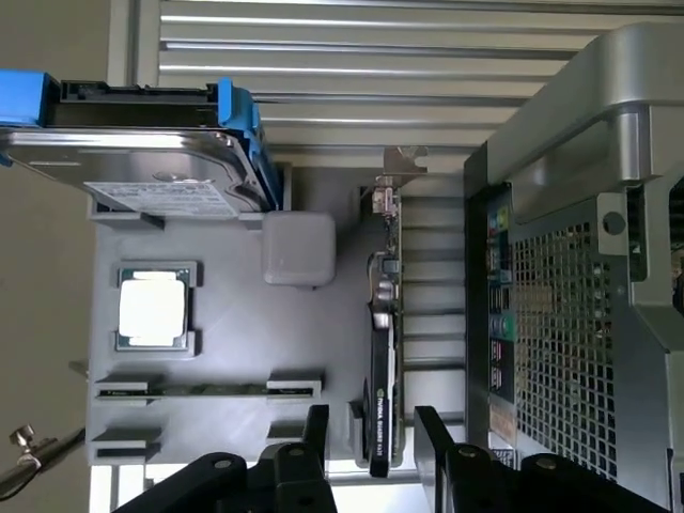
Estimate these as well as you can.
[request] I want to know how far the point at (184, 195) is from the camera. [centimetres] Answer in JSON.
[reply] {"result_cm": 22.5}
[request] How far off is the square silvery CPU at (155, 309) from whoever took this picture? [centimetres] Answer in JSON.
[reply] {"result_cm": 27.9}
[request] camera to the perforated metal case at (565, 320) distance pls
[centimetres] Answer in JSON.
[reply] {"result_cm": 20.3}
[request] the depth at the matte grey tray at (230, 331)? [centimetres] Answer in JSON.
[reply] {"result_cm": 29.5}
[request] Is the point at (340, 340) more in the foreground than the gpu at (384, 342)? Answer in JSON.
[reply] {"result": false}
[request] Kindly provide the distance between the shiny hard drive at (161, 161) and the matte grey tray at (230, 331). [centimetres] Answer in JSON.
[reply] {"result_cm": 15.1}
